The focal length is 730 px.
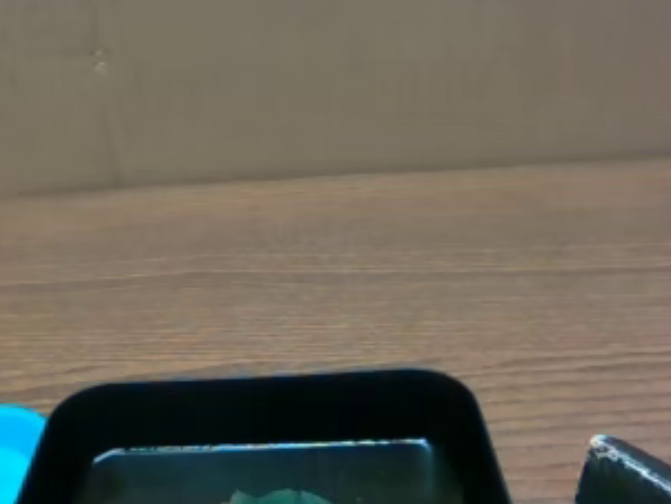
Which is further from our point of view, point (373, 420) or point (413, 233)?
point (413, 233)

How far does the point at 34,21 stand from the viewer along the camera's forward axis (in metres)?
0.550

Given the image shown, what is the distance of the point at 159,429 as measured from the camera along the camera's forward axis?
0.340 metres

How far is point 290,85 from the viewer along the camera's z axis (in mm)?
594

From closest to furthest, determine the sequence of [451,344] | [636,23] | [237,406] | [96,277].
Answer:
[237,406] < [451,344] < [96,277] < [636,23]

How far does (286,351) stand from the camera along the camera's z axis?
1.385 feet

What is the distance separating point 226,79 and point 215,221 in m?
0.121

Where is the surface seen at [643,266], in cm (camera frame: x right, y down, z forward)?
(19.0, 0.8, 49.0)

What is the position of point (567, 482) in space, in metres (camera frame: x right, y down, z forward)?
(0.098, 0.099, 0.337)

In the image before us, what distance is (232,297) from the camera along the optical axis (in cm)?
47.1

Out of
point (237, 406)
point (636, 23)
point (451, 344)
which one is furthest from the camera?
point (636, 23)

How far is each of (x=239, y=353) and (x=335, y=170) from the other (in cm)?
25.9

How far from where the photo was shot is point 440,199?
1.915 ft

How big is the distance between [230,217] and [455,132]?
20.4cm

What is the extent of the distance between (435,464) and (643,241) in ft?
0.857

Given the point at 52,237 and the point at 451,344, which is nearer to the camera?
the point at 451,344

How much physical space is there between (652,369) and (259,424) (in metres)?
0.206

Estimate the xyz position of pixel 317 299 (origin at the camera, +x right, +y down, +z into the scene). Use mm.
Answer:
(-13, 30, 466)

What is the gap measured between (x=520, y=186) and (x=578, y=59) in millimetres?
111

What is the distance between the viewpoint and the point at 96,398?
0.327 m

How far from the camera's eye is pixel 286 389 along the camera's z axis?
0.335 meters

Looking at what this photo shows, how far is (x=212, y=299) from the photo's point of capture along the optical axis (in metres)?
0.469
